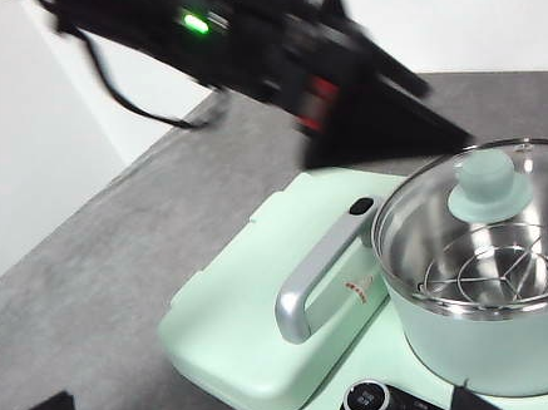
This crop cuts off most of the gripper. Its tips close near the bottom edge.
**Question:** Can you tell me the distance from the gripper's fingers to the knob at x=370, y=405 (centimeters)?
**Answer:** 28.0 cm

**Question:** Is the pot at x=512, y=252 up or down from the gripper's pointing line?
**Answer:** down

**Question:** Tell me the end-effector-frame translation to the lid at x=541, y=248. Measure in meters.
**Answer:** right 0.193 m, down 0.055 m and forward 0.269 m

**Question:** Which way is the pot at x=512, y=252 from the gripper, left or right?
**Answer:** right

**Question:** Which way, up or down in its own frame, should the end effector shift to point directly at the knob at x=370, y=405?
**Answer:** down

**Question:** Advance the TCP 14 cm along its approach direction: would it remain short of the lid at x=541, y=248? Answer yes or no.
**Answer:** yes

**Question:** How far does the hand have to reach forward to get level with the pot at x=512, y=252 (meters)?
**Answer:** 0.281 m

